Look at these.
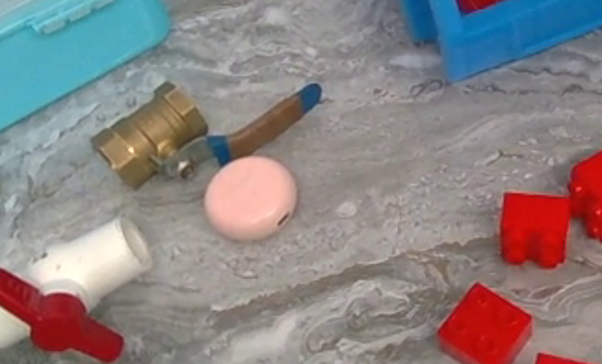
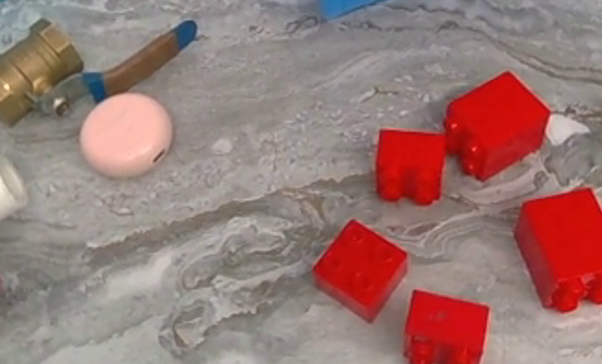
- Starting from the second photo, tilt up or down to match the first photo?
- Up.
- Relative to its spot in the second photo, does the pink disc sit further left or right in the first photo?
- Right.
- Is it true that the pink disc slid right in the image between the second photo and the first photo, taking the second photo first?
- Yes.
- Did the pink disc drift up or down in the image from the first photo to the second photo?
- Up.
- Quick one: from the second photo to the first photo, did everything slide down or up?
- Down.
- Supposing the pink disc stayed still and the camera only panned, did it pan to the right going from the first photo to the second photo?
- Yes.
